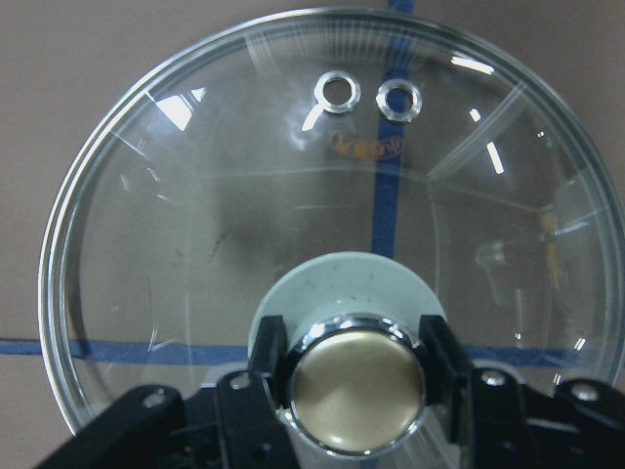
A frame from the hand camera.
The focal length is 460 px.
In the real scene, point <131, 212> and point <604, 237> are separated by 19.9 centimetres, point to point.
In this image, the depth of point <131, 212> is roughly 18.8 centimetres.
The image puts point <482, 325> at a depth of 20.6 centimetres.
